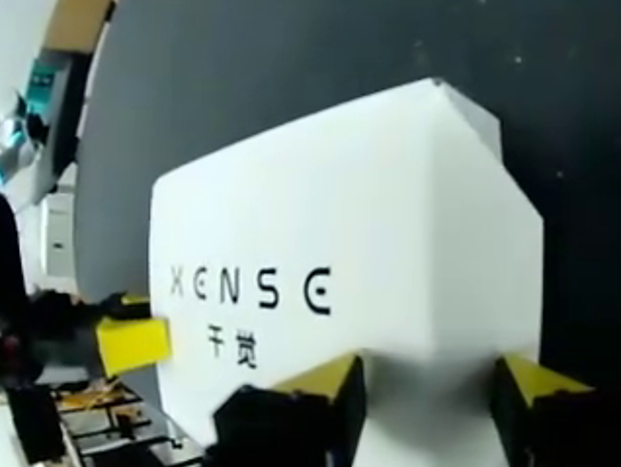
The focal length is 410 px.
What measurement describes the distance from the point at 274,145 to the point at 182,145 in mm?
187

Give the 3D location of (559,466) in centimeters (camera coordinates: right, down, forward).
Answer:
(4.0, 4.3, 5.4)

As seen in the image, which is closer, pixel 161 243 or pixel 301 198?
pixel 301 198

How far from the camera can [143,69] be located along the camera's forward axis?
427 mm

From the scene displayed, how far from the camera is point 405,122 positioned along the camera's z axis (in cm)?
11.1

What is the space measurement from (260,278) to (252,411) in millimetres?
75

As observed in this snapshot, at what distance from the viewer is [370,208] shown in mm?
118

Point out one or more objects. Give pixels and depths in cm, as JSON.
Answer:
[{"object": "box", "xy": [342, 229], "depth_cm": 12.6}]

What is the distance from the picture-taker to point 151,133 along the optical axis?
37.4cm

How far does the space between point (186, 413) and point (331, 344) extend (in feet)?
0.425

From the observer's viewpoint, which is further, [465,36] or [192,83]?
[192,83]

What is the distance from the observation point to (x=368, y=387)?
0.117 m

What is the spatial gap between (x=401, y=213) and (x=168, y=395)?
191mm

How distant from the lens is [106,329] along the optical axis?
190 mm

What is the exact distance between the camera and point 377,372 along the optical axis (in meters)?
0.115

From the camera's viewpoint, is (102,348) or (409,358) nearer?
(409,358)

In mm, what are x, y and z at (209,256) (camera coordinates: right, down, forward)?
(-46, 11, 184)

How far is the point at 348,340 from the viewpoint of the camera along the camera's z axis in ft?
0.403
